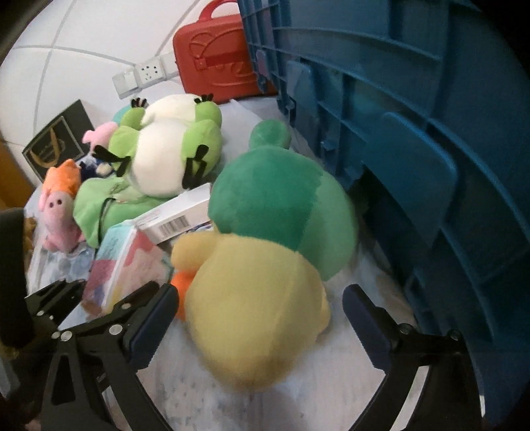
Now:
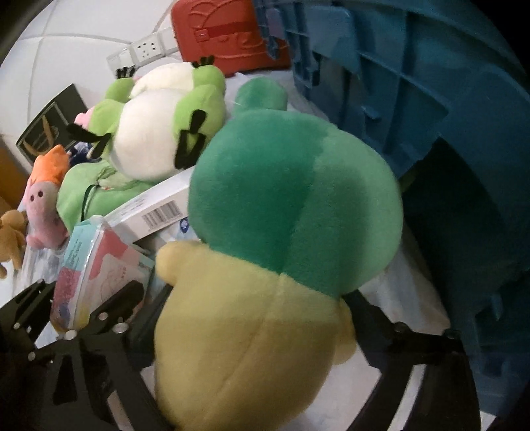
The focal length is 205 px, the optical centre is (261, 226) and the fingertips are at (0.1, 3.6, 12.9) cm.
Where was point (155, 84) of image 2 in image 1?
[162, 113]
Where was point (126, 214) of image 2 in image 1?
[144, 223]
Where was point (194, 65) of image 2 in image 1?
[196, 101]
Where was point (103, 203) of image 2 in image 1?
[119, 213]
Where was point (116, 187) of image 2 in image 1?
[129, 201]
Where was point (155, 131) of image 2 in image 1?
[166, 157]
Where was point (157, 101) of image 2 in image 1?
[167, 133]
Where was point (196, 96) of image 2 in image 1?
[199, 130]
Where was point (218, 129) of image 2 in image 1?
[218, 158]
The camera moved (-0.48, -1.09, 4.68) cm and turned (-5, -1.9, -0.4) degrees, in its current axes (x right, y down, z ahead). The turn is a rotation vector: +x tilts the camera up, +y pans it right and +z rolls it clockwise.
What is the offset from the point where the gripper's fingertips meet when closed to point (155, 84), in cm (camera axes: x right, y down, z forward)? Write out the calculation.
Match in image 1: (162, 113)
Lens distortion: too large to triangulate
Depth ≈ 16.1 cm
Right of the camera ≈ -11.5 cm
Down from the camera ≈ -15.5 cm
From the fingertips = (right, down, depth) - fingertips = (-11.5, -15.5, 16.1) - (0.1, 3.6, 12.9) = (-11.6, -19.1, 3.2) cm
If I closed now, would that point be between the fingertips? no
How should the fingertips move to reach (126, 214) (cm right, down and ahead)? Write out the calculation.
Match in image 1: (144, 223)
Lens distortion: too large to triangulate
Depth ≈ 13.4 cm
Right of the camera ≈ -10.5 cm
Down from the camera ≈ -0.9 cm
From the fingertips = (right, down, depth) - fingertips = (-10.5, -0.9, 13.4) - (0.1, 3.6, 12.9) = (-10.6, -4.5, 0.5) cm
If I closed now, would that point be between the fingertips? no
